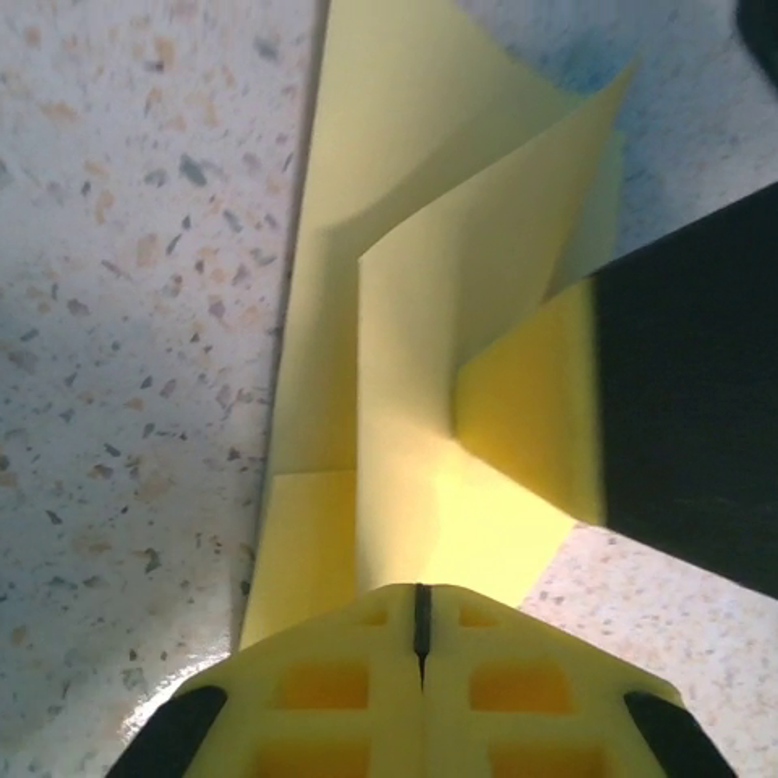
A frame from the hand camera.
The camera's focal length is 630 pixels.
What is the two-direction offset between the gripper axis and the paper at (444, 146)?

0.4 centimetres right, then 5.8 centimetres up

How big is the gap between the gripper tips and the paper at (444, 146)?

9.4 centimetres

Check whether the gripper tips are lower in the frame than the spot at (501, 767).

no

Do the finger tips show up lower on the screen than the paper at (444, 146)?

yes

